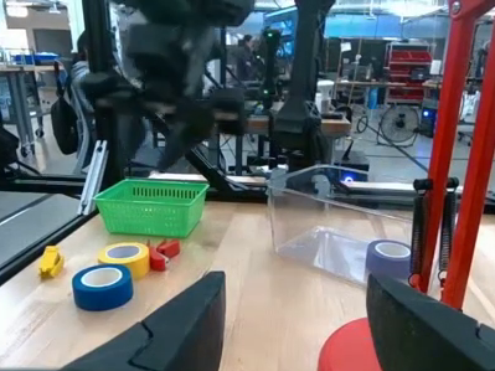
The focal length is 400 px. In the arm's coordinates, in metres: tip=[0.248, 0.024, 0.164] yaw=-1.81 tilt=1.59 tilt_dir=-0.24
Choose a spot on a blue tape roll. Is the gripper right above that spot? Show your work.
Blue tape roll: pixel (103, 281)
Going straight down, the gripper lands: below the image
Gap right in the image ≈ -0.180 m
Gap up in the image ≈ 0.293 m
Image right, in the arm's axes = (cos(yaw), sin(yaw)) = (cos(-1.81), sin(-1.81)) = (-0.237, -0.972)
Image up, in the arm's axes = (-sin(yaw), cos(yaw)) = (0.972, -0.237)
Move = gap right × image right + gap up × image up = -0.180 × (-0.237, -0.972) + 0.293 × (0.972, -0.237) = (0.327, 0.106) m
Goal = tip + move = (0.248, 0.024) + (0.327, 0.106) = (0.575, 0.130) m
Distance to move = √(0.327² + 0.106²) = 0.344 m
Lined up (within 0.02 m)? 0.344 ≥ 0.02, so no
